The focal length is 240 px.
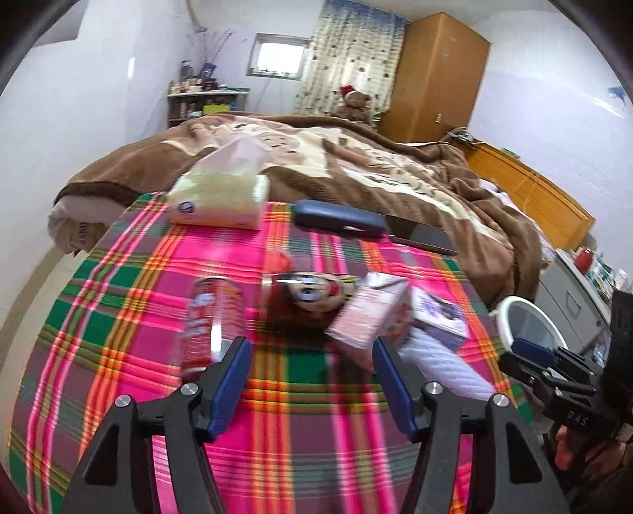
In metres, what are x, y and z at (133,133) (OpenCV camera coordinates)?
(-1.374, -1.100, 1.223)

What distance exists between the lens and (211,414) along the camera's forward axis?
6.5 centimetres

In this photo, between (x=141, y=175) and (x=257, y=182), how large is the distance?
0.347 m

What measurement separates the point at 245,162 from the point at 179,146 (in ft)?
1.470

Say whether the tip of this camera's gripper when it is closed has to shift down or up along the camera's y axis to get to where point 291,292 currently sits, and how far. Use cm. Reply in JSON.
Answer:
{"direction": "up", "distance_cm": 2.3}

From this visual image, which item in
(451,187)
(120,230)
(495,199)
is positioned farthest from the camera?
(451,187)

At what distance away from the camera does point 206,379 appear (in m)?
0.080

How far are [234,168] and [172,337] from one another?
0.237 m

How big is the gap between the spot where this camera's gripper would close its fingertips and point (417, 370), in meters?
0.061

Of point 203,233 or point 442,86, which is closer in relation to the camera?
point 203,233

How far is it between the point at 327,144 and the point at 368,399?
108.7cm

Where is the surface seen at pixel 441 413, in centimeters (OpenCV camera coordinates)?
(4.1, 4.4, 6.1)

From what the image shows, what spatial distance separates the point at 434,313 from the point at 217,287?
0.208 m

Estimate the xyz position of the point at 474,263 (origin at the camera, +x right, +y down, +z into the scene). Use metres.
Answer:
(0.515, -0.047, 0.660)

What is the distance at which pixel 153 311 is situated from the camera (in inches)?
7.96

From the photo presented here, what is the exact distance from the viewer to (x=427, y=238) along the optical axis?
0.414 meters

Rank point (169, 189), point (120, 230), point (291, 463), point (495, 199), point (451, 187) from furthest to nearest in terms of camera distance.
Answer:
1. point (451, 187)
2. point (495, 199)
3. point (169, 189)
4. point (120, 230)
5. point (291, 463)

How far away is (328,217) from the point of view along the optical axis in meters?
0.360

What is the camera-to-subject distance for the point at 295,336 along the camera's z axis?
0.732 feet

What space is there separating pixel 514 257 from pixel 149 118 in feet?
8.392

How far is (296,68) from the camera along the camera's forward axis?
183.6 cm

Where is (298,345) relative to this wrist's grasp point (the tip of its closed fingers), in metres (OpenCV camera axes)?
(-0.013, 0.027, 0.087)

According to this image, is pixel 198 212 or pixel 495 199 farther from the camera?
pixel 495 199

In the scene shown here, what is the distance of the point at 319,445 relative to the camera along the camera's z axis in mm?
153

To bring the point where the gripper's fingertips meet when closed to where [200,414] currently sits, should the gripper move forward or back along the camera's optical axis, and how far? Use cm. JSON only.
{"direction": "back", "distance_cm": 6.6}

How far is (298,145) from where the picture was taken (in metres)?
0.953

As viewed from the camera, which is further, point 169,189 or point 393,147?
point 393,147
